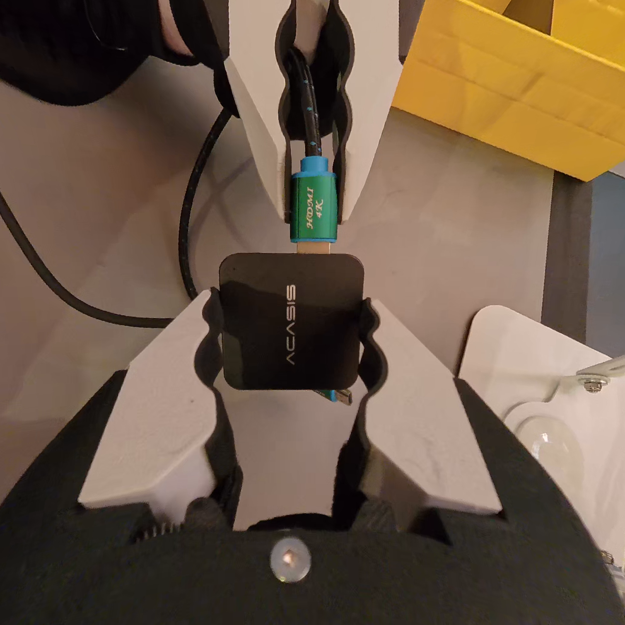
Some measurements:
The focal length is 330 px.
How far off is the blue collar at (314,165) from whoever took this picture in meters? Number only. 0.138
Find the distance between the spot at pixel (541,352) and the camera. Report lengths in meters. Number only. 0.312
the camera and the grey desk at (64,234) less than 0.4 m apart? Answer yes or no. Yes
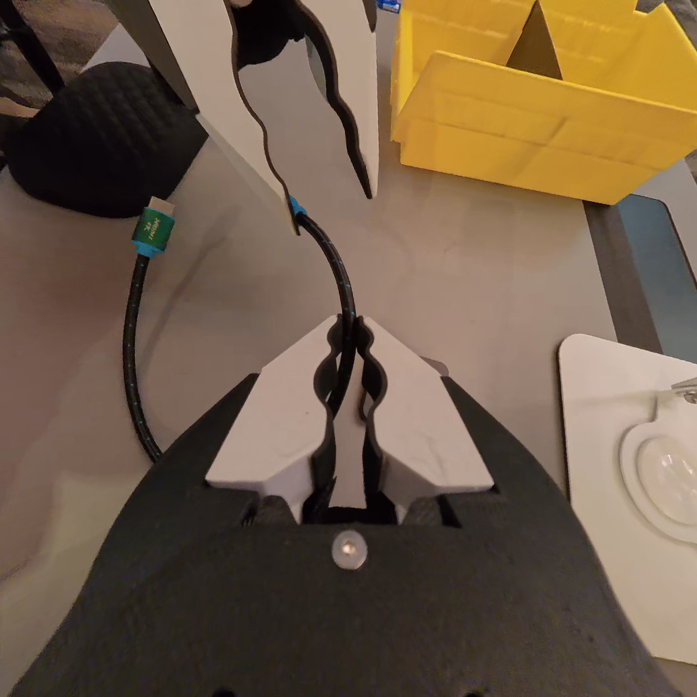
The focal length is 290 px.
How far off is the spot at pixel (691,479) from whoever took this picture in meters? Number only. 0.228
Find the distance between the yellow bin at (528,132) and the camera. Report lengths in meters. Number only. 0.278
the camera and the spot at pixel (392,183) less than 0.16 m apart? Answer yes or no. No
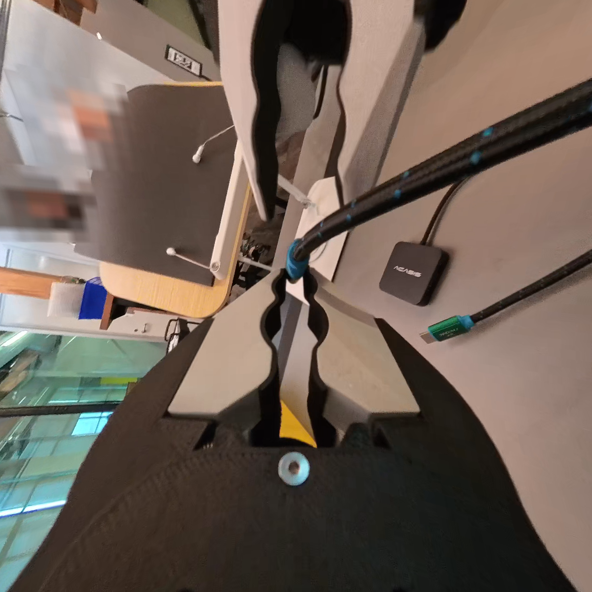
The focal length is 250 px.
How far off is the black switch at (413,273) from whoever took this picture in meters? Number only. 0.264
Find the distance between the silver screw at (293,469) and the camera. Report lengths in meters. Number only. 0.052
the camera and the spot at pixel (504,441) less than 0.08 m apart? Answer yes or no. No
